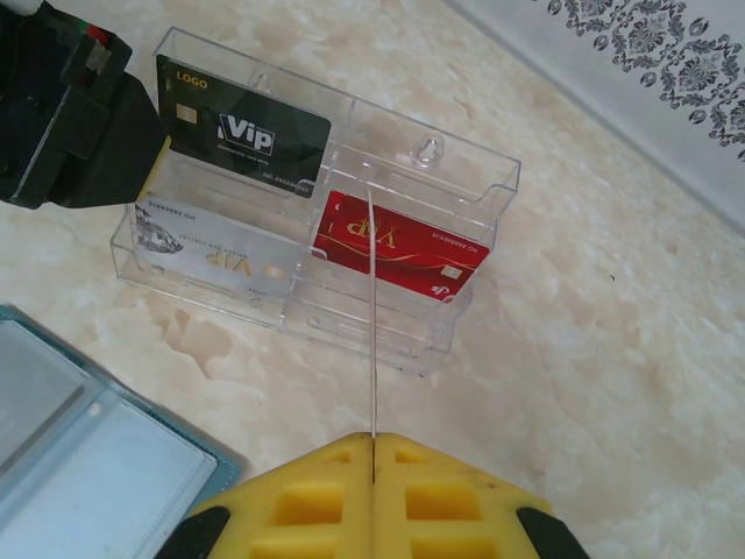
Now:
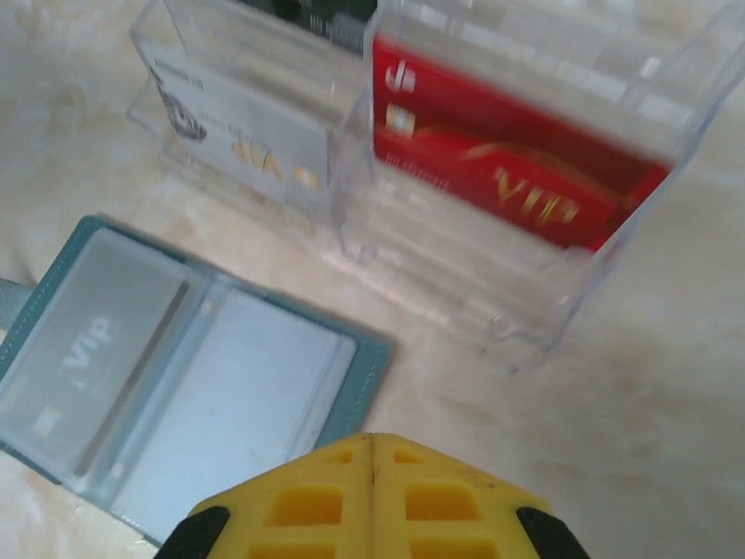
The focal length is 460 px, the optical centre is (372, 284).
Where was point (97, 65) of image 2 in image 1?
hidden
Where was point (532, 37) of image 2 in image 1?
hidden
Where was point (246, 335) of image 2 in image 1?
[126, 441]
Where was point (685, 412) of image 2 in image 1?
hidden
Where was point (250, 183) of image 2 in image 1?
[159, 311]
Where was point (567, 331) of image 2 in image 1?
hidden
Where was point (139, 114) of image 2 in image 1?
[72, 224]
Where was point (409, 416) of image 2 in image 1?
hidden
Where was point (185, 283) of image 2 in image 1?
[82, 387]
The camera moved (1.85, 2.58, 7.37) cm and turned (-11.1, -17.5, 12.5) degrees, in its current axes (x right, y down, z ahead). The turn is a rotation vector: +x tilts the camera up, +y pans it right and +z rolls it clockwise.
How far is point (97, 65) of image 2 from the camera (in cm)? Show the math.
In image 1: hidden, so can't triangulate
Depth by eye ≈ 24.5 cm
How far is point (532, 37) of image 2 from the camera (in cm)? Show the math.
In image 1: hidden, so can't triangulate
Depth by eye ≈ 22.4 cm
